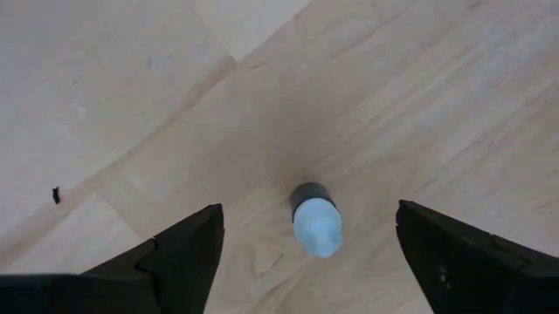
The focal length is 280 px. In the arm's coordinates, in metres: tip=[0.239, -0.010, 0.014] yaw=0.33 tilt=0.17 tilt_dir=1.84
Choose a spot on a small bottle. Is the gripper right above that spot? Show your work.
Small bottle: pixel (317, 218)
Spot straight below the gripper: (307, 208)
Offset right in the picture ≈ 0.003 m
Offset up in the picture ≈ -0.003 m
Picture right, in the arm's axes = (cos(yaw), sin(yaw)) = (cos(0.33), sin(0.33)) = (0.946, 0.324)
Picture up, in the arm's axes = (-sin(yaw), cos(yaw)) = (-0.324, 0.946)
Move = offset right · picture right + offset up · picture up = 0.003 · (0.946, 0.324) + (-0.003) · (-0.324, 0.946) = (0.004, -0.002) m
New position = tip + move = (0.239, -0.010) + (0.004, -0.002) = (0.243, -0.012) m
Distance to move = √(0.004² + (-0.002)²) = 0.004 m
Lined up (within 0.02 m)? 0.004 < 0.02, so yes
